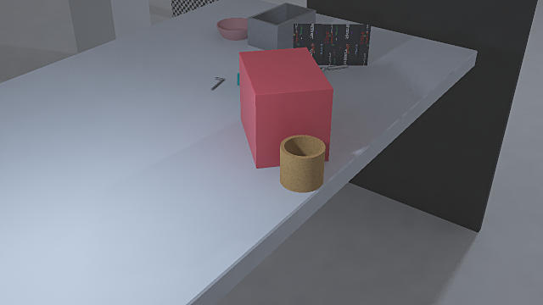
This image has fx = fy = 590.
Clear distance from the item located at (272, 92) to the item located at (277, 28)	21.4 cm
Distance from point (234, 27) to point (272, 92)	47.3 cm
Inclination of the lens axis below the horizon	32°
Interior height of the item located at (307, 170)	4.1 cm
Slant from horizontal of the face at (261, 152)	90°
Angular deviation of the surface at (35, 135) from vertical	90°
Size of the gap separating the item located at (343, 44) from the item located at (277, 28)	3.8 cm
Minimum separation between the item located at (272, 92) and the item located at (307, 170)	0.7 cm
